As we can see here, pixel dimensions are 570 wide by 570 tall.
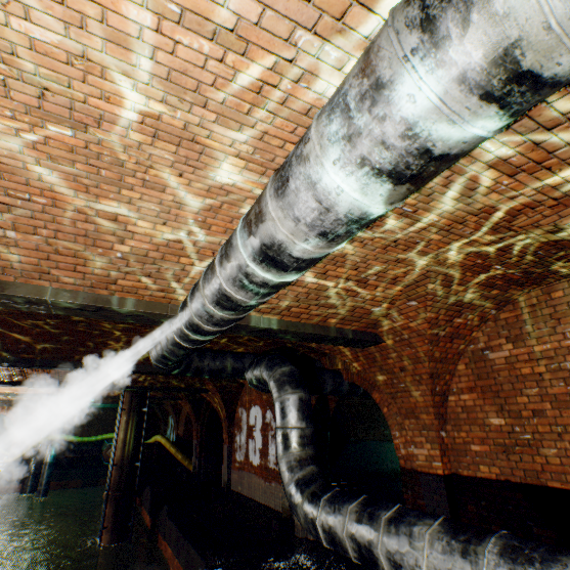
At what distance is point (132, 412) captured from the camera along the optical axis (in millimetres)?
14081

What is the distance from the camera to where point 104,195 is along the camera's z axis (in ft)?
8.44

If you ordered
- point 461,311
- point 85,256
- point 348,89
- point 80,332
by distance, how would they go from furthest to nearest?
point 80,332 → point 461,311 → point 85,256 → point 348,89

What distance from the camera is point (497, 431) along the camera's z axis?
4.83 m

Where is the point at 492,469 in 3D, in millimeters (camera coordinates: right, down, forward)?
(2978, 2650, 4807)

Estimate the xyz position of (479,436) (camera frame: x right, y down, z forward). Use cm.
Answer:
(293, 229, 504)

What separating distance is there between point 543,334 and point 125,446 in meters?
15.0

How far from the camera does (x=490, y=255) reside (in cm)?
378

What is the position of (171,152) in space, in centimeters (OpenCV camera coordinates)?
(-79, -91, 223)

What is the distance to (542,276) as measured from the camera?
172 inches

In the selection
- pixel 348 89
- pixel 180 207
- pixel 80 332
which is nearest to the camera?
pixel 348 89

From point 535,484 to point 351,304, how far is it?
10.8 feet

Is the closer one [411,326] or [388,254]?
[388,254]

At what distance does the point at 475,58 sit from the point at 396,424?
637 cm

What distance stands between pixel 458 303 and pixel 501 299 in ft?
2.31

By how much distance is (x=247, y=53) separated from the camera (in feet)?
5.31

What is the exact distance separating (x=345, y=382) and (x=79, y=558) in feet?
82.9

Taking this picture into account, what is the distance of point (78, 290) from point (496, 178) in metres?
4.11

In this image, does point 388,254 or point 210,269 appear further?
point 388,254

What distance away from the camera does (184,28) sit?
59.2 inches

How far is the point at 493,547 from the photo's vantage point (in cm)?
234

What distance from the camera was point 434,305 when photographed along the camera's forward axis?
461cm

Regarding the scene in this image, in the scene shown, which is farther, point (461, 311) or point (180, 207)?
point (461, 311)
